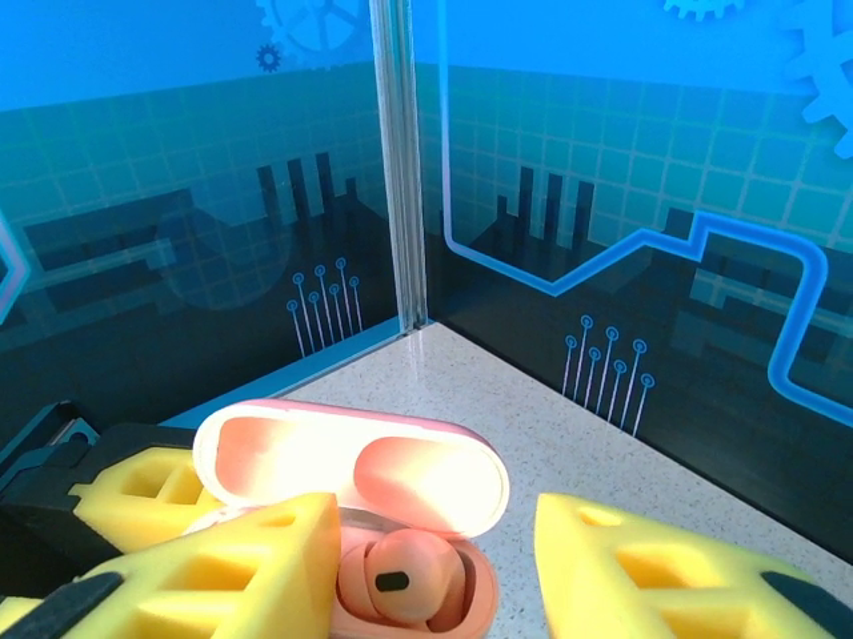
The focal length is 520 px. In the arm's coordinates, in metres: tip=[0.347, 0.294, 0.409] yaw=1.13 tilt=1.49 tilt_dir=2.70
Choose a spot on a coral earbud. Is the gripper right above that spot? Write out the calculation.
Coral earbud: at (407, 578)
Spot straight below the gripper: (436, 533)
Offset right in the picture: about -0.005 m
Offset up in the picture: about -0.010 m
Picture right, in the arm's axes = (cos(yaw), sin(yaw)) = (cos(1.13), sin(1.13)) = (0.427, 0.904)
Picture up, in the arm's axes = (-sin(yaw), cos(yaw)) = (-0.904, 0.427)
Move = offset right * picture right + offset up * picture up = -0.005 * (0.427, 0.904) + (-0.010) * (-0.904, 0.427) = (0.007, -0.009) m
New position = tip + move = (0.347, 0.294) + (0.007, -0.009) = (0.354, 0.285) m
Distance to move = sqrt(0.007^2 + (-0.009)^2) = 0.011 m
Lined up (within 0.02 m)? 0.011 < 0.02, so yes
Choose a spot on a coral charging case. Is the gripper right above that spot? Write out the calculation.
Coral charging case: at (397, 471)
Spot straight below the gripper: (436, 533)
Offset right in the picture: about -0.008 m
Offset up in the picture: about 0.010 m
Picture right, in the arm's axes = (cos(yaw), sin(yaw)) = (cos(1.13), sin(1.13)) = (0.427, 0.904)
Picture up, in the arm's axes = (-sin(yaw), cos(yaw)) = (-0.904, 0.427)
Move = offset right * picture right + offset up * picture up = -0.008 * (0.427, 0.904) + 0.010 * (-0.904, 0.427) = (-0.012, -0.003) m
New position = tip + move = (0.347, 0.294) + (-0.012, -0.003) = (0.335, 0.291) m
Distance to move = sqrt((-0.012)^2 + (-0.003)^2) = 0.012 m
Lined up (within 0.02 m)? 0.012 < 0.02, so yes
